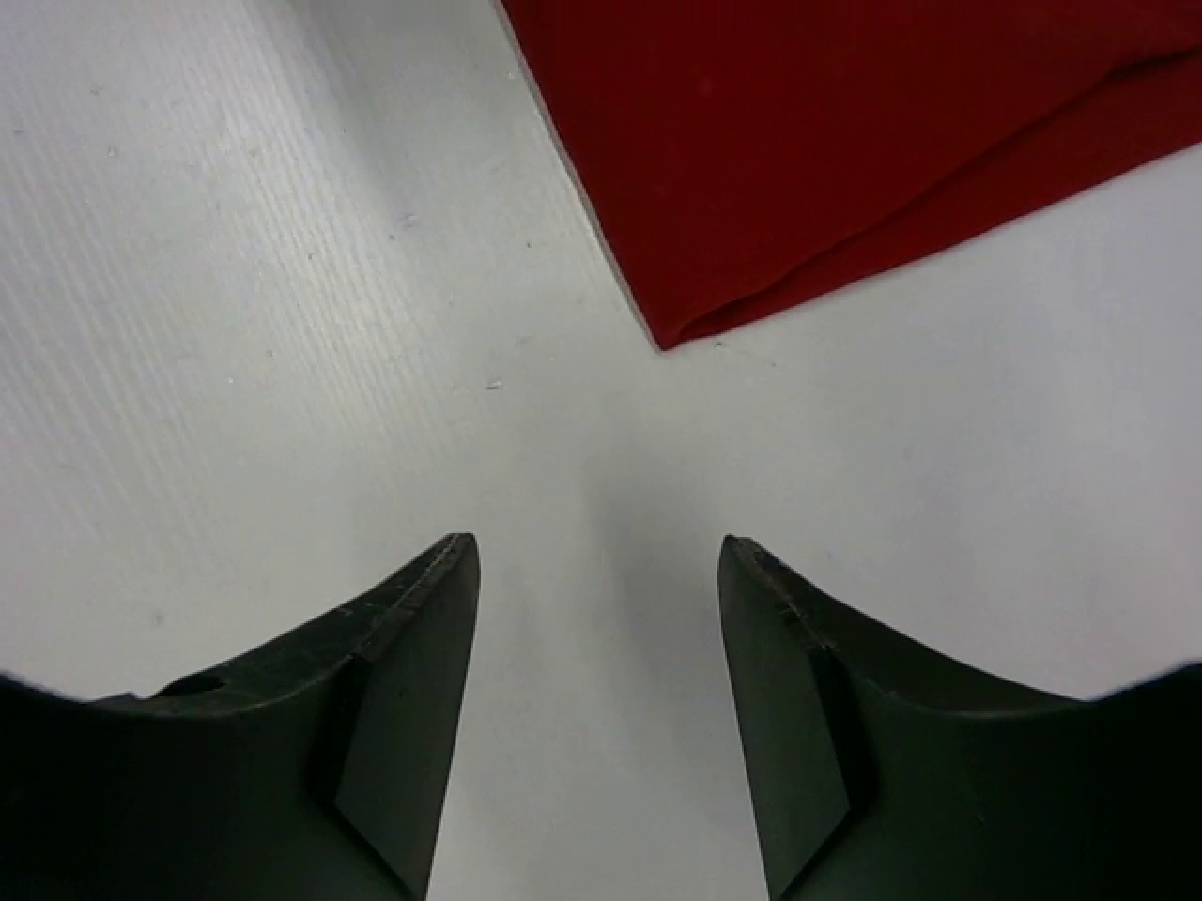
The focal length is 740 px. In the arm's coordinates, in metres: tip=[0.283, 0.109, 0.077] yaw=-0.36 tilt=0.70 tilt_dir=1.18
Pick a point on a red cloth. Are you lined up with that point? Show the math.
Red cloth: at (774, 151)
Going straight down, the gripper lands at: (592, 477)
Error right in the picture ≈ 0.052 m
Error up in the picture ≈ 0.093 m
Picture right, in the arm's axes = (cos(yaw), sin(yaw)) = (cos(-0.36), sin(-0.36)) = (0.936, -0.352)
Picture up, in the arm's axes = (-sin(yaw), cos(yaw)) = (0.352, 0.936)
Move = error right × picture right + error up × picture up = 0.052 × (0.936, -0.352) + 0.093 × (0.352, 0.936) = (0.081, 0.069) m
Goal = tip + move = (0.283, 0.109) + (0.081, 0.069) = (0.364, 0.178) m
Length of the move = √(0.081² + 0.069²) = 0.106 m
Lined up (within 0.02 m)? 0.106 ≥ 0.02, so no
